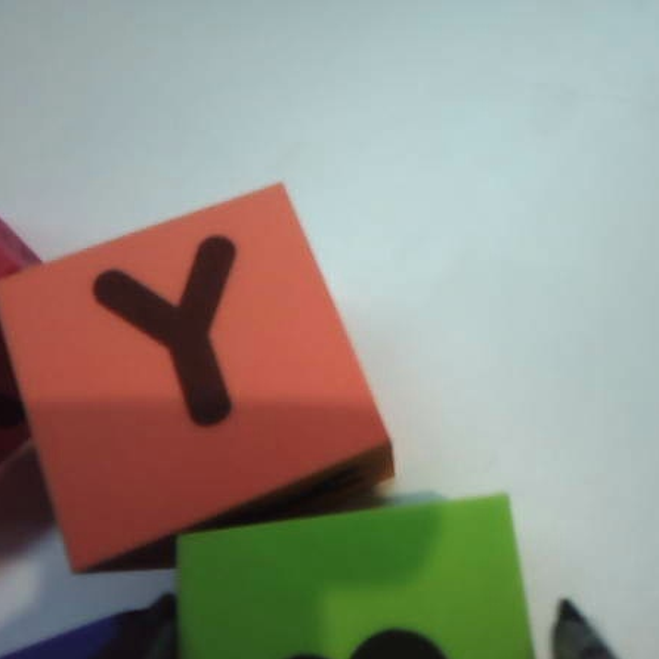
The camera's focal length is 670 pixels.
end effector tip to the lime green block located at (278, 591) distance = 0.5 in
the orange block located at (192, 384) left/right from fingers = 1.0 in to the left
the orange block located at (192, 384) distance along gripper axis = 0.8 in
